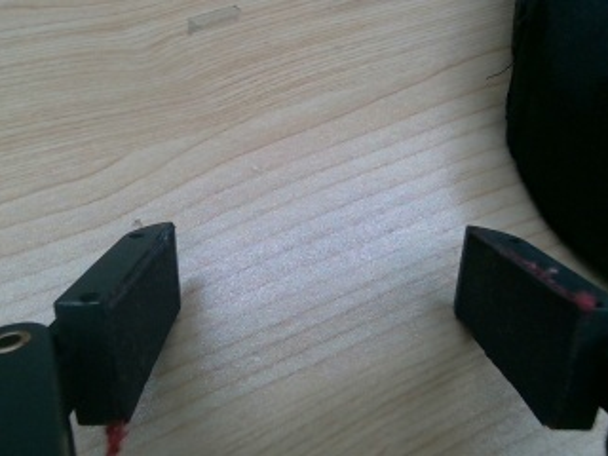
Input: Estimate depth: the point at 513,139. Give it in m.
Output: approx. 0.139 m
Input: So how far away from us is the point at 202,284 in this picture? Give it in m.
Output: approx. 0.110 m
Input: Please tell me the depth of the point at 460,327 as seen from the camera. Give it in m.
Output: approx. 0.110 m
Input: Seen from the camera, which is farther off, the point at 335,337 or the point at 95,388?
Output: the point at 335,337
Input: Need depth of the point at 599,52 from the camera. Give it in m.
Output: approx. 0.120 m
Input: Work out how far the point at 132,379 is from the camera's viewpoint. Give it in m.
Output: approx. 0.067 m
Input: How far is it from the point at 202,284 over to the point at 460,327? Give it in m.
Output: approx. 0.069 m
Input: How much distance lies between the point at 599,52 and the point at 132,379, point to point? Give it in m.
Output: approx. 0.144 m
